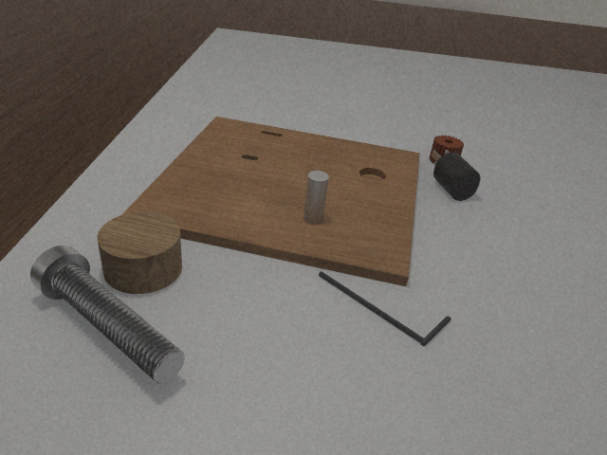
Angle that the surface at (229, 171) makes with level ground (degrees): 0
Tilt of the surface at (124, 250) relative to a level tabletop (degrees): 0
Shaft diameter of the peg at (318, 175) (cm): 1.5
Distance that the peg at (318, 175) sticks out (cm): 3.8
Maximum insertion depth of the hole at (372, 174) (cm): 0.7
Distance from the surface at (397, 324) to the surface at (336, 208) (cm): 12.3
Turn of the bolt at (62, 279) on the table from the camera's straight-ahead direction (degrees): 54
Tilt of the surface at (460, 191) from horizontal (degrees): 90
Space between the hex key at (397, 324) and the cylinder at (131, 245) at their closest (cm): 9.2
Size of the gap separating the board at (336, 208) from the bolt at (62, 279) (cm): 5.8
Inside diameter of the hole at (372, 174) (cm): 2.4
